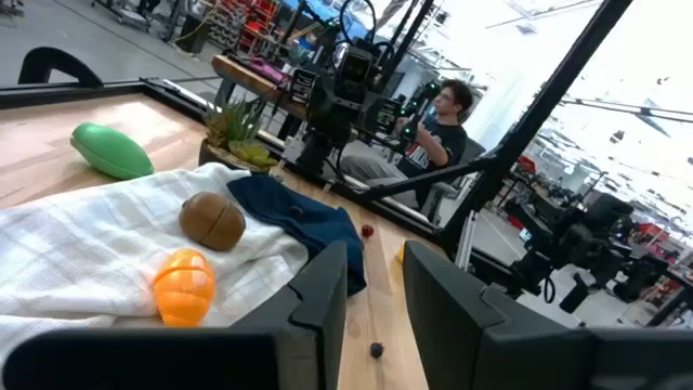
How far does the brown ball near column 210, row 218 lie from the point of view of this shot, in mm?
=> 354mm from the camera.
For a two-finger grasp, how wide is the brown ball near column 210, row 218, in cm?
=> Best guess: 6.3cm.
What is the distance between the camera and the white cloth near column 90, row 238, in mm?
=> Depth: 272mm.
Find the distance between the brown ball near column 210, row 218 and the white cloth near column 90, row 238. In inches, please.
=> That's roughly 4.1in.
